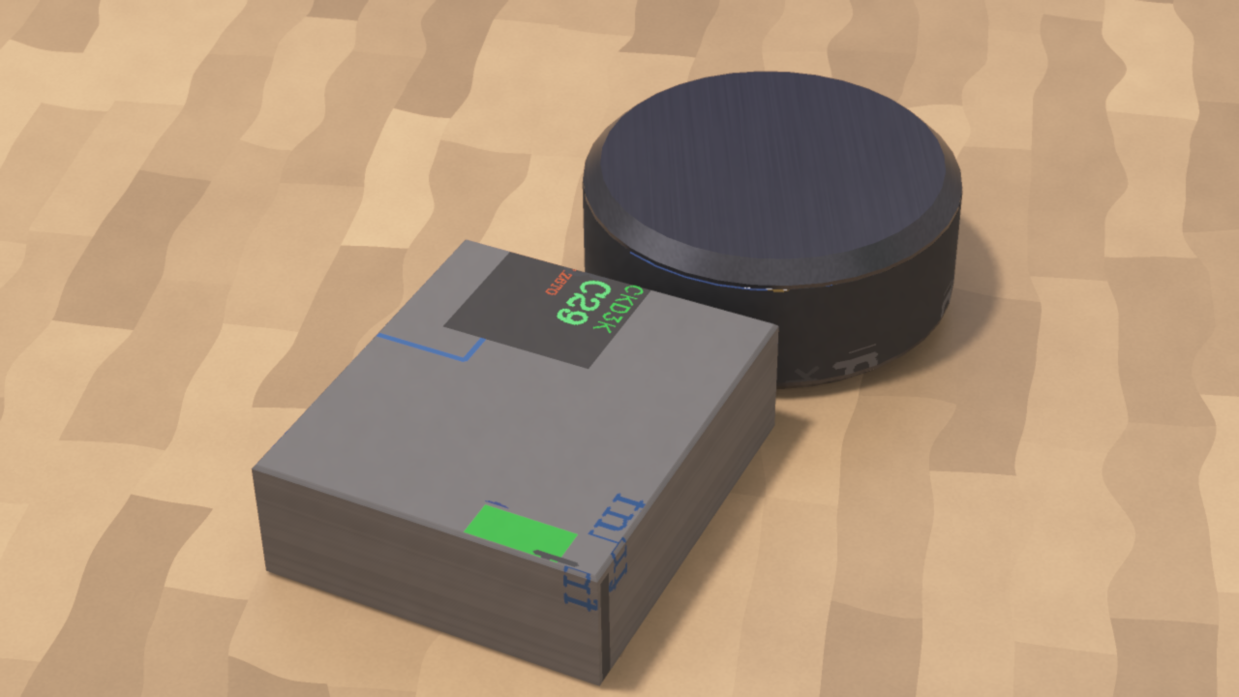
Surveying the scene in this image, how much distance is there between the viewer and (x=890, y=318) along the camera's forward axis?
49.2cm

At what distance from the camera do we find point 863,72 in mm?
607

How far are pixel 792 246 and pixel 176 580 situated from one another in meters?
0.14

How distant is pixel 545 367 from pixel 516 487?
0.04 m

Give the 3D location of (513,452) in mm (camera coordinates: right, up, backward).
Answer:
(-20, -20, -440)

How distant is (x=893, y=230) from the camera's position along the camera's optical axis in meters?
0.49

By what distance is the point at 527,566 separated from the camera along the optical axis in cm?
41.8

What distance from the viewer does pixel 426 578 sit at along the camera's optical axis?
43.3cm

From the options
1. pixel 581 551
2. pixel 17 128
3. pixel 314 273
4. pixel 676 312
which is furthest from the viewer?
pixel 17 128

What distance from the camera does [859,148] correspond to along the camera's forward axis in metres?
0.51

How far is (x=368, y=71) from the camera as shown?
0.61 m

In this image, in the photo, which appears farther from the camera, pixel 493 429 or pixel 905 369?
pixel 905 369

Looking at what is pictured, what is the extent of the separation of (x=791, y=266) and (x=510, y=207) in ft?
0.34

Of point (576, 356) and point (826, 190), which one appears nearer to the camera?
point (576, 356)

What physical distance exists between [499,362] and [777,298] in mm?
62

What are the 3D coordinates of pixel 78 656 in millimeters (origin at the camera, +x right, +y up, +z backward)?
(-104, -59, -437)

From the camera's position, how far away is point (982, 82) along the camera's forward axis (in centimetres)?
60.2
